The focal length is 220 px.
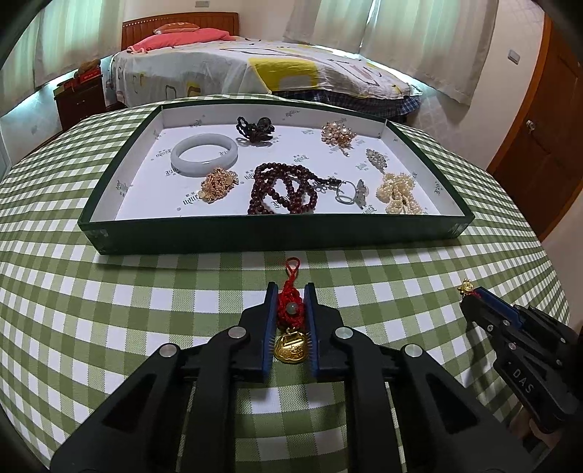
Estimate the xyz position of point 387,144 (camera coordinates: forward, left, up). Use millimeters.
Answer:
(301, -146, 137)

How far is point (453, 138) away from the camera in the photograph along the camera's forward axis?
47.63 inches

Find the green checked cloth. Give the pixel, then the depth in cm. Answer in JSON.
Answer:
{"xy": [109, 328], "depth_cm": 9.3}

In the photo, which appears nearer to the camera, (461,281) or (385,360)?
(385,360)

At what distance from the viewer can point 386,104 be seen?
0.919 meters

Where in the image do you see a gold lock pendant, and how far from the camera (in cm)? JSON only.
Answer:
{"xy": [290, 328], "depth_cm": 11.1}

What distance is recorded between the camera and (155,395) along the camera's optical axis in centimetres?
4.3

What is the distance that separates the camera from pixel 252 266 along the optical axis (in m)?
0.140

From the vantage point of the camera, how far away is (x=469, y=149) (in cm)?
116.0

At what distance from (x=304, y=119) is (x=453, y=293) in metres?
0.272

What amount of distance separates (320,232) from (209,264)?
0.239 ft

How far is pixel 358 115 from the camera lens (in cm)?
28.5

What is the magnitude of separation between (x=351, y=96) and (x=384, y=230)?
73.1cm

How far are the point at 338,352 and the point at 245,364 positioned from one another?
0.032 meters

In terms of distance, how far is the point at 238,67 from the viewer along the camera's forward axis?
373 millimetres

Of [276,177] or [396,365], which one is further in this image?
[276,177]

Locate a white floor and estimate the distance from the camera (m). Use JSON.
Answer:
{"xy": [234, 185], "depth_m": 0.184}

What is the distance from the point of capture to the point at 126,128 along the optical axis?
0.240 metres

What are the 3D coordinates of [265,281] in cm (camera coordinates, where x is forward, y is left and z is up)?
(13.5, 1.6, -2.8)

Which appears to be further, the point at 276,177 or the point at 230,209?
the point at 276,177
